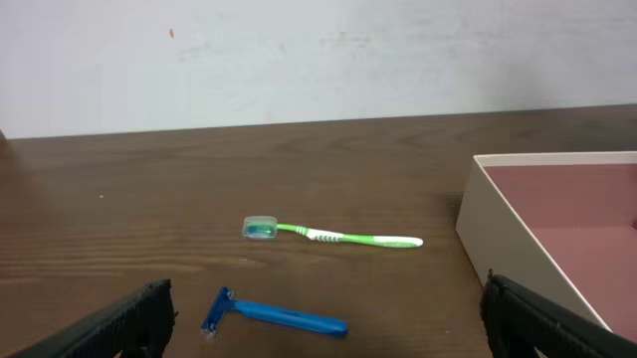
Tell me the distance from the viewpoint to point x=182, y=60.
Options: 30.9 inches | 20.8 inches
20.8 inches
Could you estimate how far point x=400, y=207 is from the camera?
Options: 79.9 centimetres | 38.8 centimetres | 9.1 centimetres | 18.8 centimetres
38.8 centimetres
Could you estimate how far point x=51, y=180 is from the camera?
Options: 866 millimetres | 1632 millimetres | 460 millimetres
460 millimetres
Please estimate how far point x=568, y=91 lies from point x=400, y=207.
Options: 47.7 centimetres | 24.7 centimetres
47.7 centimetres
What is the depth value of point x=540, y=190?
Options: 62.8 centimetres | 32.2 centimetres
32.2 centimetres
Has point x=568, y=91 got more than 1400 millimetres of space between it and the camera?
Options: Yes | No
No
